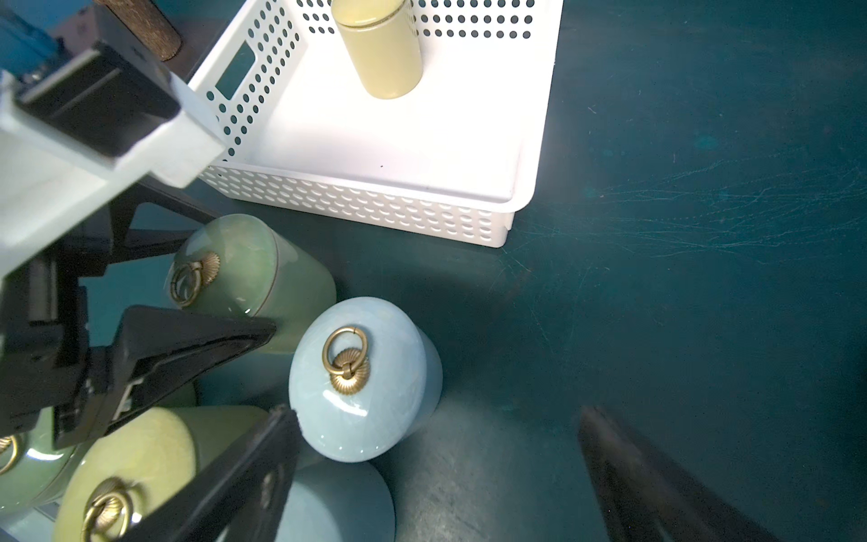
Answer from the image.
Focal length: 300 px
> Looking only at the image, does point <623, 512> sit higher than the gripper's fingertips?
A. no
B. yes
A
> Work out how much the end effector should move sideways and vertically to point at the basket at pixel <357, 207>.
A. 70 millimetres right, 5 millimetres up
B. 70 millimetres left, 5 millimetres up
B
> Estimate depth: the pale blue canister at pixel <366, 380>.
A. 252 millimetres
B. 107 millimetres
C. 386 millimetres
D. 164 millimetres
D
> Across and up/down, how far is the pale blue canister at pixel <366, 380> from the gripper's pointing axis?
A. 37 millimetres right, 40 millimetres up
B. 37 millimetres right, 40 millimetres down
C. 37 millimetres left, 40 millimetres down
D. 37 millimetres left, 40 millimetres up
C
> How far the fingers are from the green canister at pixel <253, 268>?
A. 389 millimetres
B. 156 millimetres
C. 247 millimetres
B
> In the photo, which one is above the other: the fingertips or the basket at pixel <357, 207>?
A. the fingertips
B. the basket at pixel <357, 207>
B
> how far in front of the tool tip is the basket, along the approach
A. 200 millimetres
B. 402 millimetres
A
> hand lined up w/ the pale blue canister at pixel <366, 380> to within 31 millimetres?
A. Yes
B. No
B
